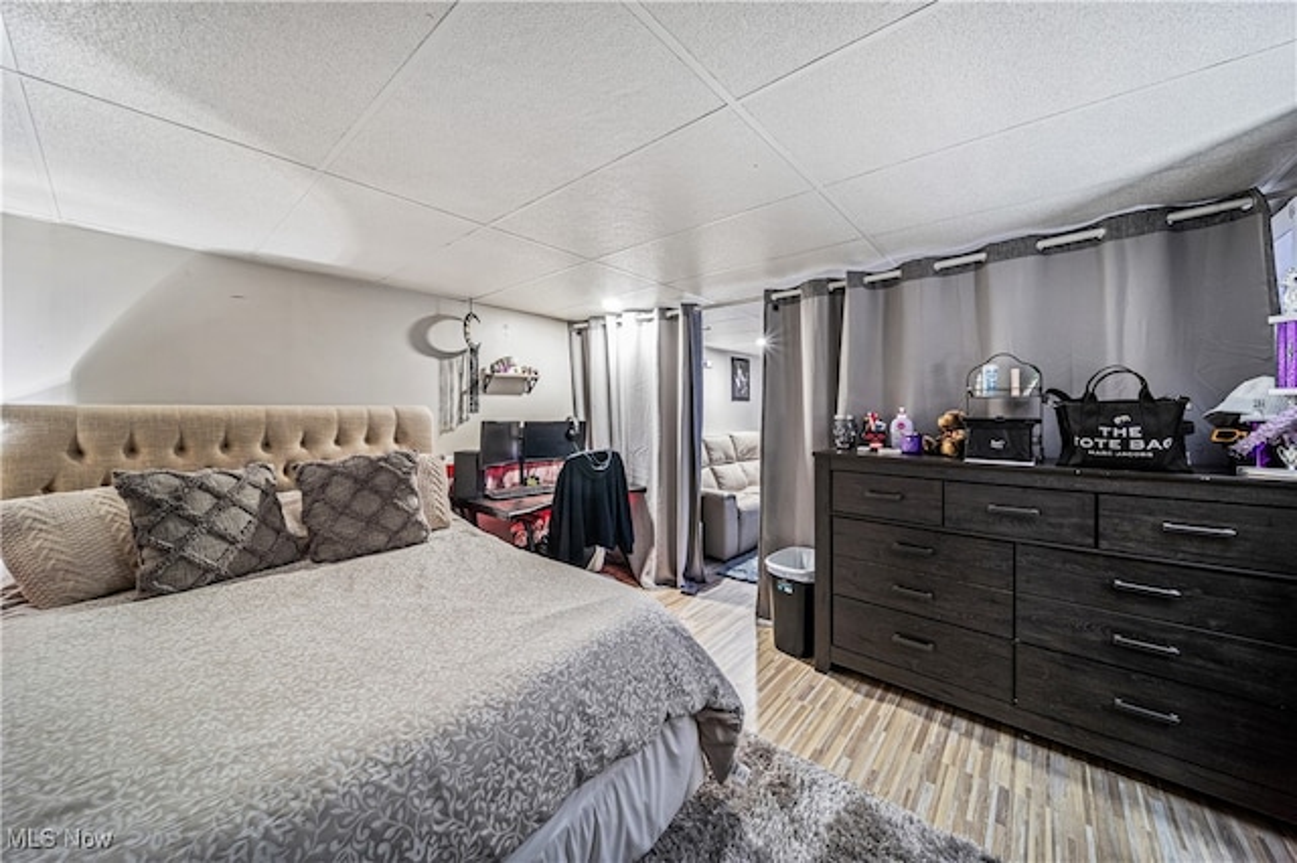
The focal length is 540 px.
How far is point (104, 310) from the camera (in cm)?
171.5
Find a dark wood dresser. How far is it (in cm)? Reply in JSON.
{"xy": [1075, 606], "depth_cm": 151.8}
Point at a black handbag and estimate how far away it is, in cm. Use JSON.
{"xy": [1121, 428], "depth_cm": 150.6}
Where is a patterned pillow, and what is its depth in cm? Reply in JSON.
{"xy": [203, 525], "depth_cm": 144.5}
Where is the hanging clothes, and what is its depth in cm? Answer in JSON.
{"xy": [590, 507], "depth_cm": 243.8}
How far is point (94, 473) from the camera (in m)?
1.600
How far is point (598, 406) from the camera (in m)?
3.160
